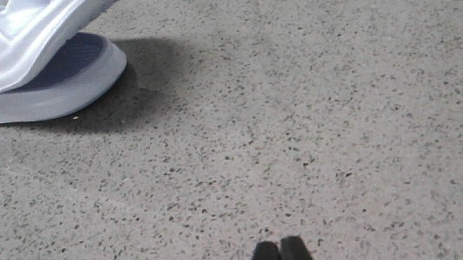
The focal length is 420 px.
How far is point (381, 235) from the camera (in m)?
0.178
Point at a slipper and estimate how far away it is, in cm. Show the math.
Location: (88, 65)
Endpoints: (16, 121), (113, 45)
Apparent size = √((113 - 16)² + (121 - 45)²) = 123 px
Actual size ≈ 8.1 cm
Depth = focal length · actual size / apparent size = 420 · 8.1 / 123 = 27.7 cm
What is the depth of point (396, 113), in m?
0.221
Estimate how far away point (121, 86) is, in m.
0.305
